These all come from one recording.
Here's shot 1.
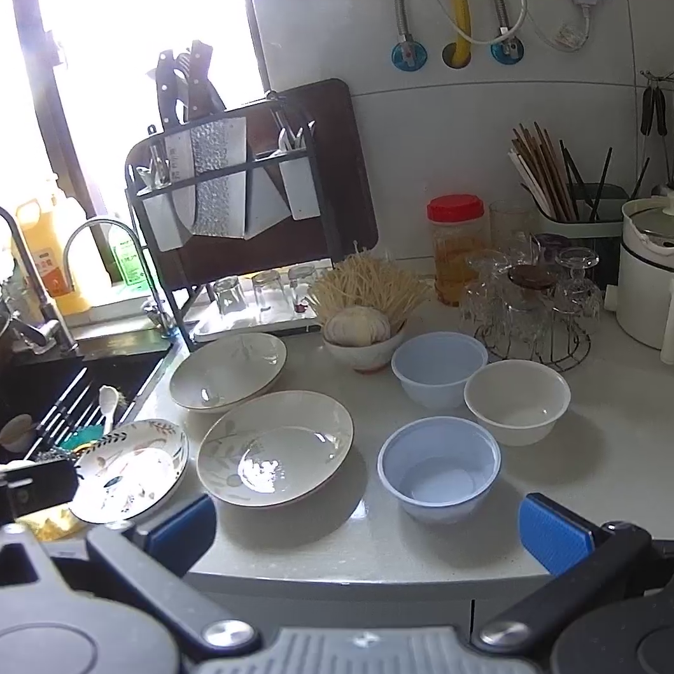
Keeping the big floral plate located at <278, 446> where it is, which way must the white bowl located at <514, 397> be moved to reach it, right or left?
left
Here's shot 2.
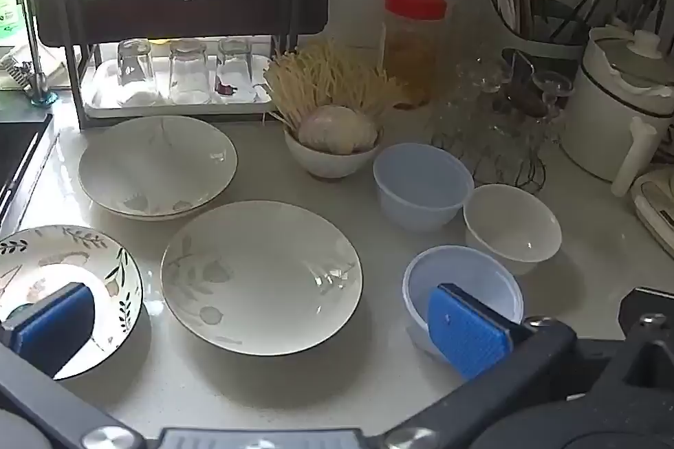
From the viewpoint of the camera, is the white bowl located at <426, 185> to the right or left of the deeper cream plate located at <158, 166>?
right
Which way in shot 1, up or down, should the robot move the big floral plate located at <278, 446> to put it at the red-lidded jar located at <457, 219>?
up
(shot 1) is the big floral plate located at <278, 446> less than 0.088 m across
no
